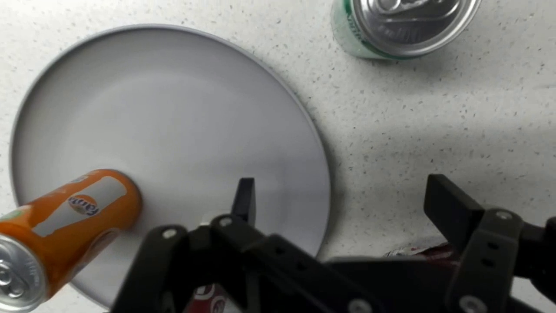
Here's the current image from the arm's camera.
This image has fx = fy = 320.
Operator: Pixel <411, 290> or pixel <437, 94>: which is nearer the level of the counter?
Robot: Pixel <437, 94>
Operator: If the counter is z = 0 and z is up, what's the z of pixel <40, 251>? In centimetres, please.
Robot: 10.4 centimetres
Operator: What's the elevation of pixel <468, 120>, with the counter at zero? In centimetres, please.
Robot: 0.0 centimetres
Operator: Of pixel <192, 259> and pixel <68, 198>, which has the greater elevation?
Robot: Pixel <192, 259>
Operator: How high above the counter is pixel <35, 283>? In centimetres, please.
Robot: 10.7 centimetres
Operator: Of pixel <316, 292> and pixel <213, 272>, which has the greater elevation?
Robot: Pixel <316, 292>
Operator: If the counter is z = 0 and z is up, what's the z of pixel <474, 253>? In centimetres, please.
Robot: 17.5 centimetres
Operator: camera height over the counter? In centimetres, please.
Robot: 25.2 centimetres
